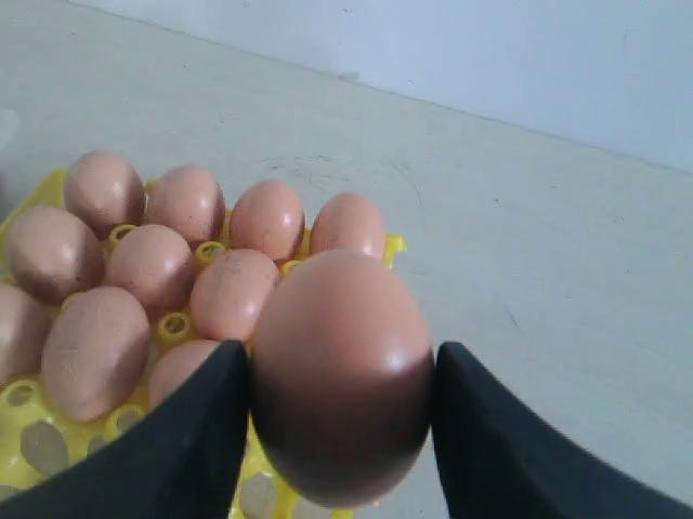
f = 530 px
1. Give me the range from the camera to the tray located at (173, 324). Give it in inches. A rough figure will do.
10 in
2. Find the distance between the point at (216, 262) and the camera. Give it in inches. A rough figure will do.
10 in
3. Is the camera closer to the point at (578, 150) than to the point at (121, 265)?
No
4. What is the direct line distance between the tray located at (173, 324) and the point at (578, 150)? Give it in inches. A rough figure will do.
15 in
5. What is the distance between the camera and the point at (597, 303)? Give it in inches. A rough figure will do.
14 in
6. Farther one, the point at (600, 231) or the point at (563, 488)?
The point at (600, 231)
